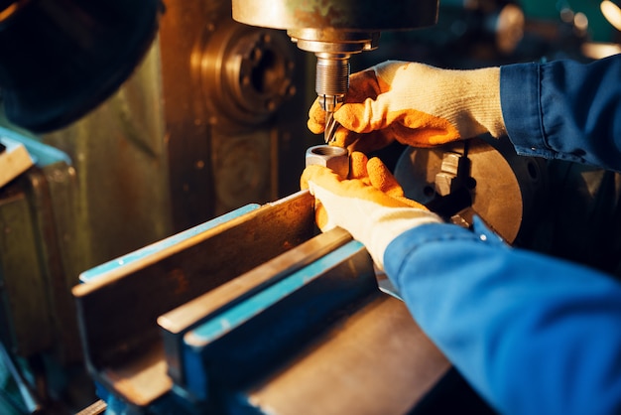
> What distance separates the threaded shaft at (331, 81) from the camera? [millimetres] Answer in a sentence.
The camera sees the threaded shaft at (331, 81) at a depth of 777 mm.
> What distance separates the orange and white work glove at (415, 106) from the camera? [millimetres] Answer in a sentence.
The camera sees the orange and white work glove at (415, 106) at a depth of 871 mm.
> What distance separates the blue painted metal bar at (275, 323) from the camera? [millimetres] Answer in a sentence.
The camera sees the blue painted metal bar at (275, 323) at a depth of 669 mm.
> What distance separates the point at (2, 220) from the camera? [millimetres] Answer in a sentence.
The camera sees the point at (2, 220) at a depth of 1070 mm.
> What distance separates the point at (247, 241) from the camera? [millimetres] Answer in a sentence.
The camera sees the point at (247, 241) at a depth of 765 mm.
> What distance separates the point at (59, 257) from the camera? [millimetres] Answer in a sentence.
The camera sees the point at (59, 257) at a depth of 1148 mm.
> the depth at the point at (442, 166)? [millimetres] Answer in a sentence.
Relative to the camera, the point at (442, 166) sits at a depth of 876 mm.
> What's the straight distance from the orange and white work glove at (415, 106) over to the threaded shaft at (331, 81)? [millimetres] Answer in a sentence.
The real-world distance between the orange and white work glove at (415, 106) and the threaded shaft at (331, 81) is approximately 130 mm.
